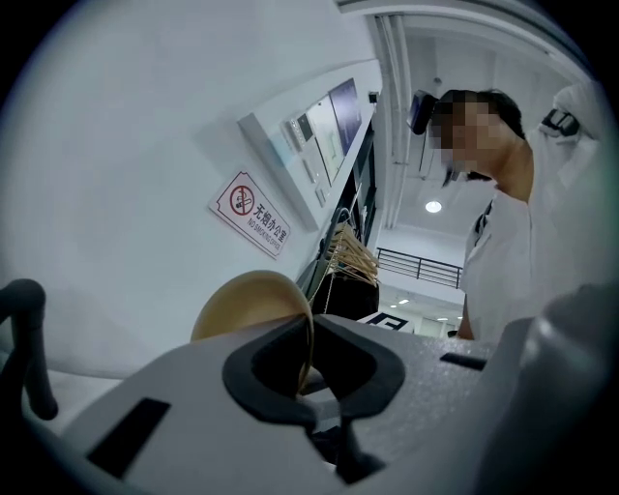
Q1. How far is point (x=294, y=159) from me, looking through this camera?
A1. around 345 mm

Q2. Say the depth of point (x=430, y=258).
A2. around 4290 mm

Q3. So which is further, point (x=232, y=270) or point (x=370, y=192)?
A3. point (x=370, y=192)

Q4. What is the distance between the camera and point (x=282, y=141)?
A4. around 296 mm

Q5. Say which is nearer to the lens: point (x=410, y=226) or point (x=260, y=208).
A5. point (x=260, y=208)

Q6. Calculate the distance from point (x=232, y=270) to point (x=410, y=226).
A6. around 6748 mm

